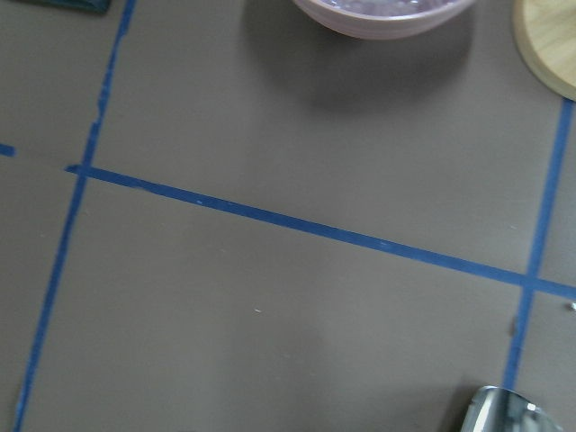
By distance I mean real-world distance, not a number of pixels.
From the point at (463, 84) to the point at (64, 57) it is 38 centimetres.
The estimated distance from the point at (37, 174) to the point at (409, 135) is 35 centimetres.
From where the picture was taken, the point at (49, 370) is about 39 centimetres away.
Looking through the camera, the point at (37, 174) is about 40 centimetres away.
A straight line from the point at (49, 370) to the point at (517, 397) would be 41 centimetres long.
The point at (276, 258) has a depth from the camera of 37 centimetres.
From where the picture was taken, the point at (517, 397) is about 33 centimetres away.
